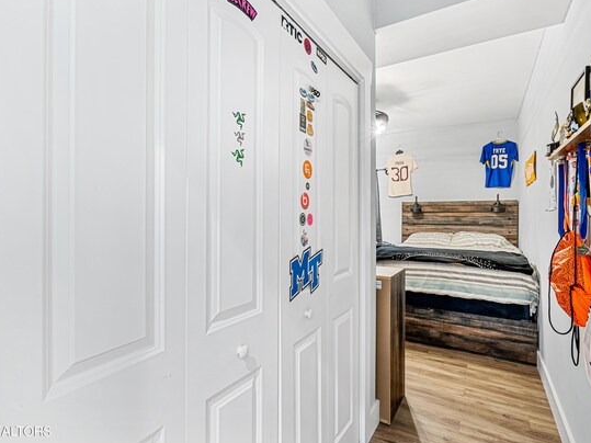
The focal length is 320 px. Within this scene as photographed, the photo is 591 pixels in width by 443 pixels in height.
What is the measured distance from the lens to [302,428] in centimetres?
122

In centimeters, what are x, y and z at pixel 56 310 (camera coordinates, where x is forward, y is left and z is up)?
(53, 39, -15)

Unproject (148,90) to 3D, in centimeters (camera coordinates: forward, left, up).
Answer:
(67, 31, 28)

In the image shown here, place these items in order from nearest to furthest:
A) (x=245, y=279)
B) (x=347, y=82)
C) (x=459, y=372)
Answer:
(x=245, y=279)
(x=347, y=82)
(x=459, y=372)

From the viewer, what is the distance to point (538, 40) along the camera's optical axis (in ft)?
8.08

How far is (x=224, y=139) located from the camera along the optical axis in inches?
34.2

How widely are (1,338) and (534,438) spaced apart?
2.49m

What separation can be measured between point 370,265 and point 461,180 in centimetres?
400

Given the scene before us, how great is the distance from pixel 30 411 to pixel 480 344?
3.31m

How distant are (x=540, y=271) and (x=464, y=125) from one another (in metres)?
3.06

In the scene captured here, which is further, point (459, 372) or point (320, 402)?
point (459, 372)

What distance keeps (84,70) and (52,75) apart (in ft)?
0.18

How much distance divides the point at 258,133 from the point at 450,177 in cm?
487

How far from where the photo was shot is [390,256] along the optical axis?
3.51 meters

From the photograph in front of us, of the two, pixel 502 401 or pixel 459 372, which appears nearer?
pixel 502 401

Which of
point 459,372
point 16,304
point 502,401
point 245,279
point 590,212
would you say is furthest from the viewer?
point 459,372

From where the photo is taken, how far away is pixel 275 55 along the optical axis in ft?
3.52

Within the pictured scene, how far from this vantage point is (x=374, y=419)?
74.3 inches

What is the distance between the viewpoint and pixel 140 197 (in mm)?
660

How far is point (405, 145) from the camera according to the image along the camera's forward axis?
213 inches

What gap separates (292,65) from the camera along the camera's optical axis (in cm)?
116

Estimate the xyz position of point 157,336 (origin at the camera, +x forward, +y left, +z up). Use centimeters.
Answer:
(69, 30, -25)
